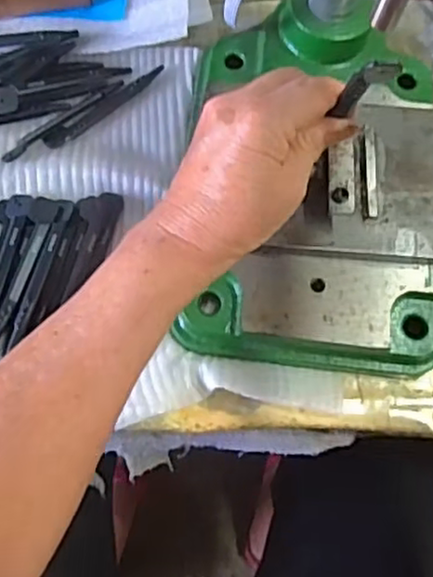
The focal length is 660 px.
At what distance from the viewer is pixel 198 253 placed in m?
0.302

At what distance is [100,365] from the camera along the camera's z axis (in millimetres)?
287

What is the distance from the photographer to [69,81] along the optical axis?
439mm

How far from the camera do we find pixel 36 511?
0.270m

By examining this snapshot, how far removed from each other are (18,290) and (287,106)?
0.655 feet

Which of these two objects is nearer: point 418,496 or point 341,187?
point 341,187

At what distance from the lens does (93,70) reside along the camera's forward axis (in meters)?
0.446

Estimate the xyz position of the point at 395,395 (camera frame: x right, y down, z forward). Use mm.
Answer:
(104, 59, 405)

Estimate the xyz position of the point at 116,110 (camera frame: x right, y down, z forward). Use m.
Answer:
(-0.070, -0.125, 0.443)

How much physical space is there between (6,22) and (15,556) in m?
0.346

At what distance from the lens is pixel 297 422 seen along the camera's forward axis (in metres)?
0.394

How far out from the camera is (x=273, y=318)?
0.378m

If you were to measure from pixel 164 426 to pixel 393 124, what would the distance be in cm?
22.5

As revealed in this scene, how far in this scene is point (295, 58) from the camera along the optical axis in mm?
430

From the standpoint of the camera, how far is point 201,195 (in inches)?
11.98

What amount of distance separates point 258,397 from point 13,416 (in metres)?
0.155

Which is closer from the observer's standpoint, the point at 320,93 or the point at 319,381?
the point at 320,93

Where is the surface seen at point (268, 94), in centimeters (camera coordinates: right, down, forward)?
(2.3, -9.0, 29.4)

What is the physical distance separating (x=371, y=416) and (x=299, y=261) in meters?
0.097

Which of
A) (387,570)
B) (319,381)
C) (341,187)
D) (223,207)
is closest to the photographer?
(223,207)

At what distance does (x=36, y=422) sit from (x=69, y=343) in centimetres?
3.4

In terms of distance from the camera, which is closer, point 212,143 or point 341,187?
point 212,143

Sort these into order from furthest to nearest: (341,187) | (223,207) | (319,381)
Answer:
(319,381) → (341,187) → (223,207)
